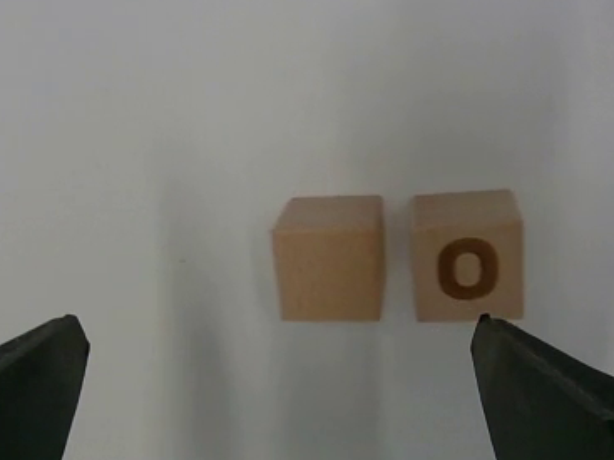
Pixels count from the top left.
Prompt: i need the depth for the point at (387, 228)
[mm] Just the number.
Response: 210

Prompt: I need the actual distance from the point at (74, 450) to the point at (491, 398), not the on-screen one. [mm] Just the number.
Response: 196

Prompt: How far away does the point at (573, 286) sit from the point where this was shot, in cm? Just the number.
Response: 20.6

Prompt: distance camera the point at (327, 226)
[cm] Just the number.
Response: 18.6

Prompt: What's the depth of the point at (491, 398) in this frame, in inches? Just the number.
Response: 5.5

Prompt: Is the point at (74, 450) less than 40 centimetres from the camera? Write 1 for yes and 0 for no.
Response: 1

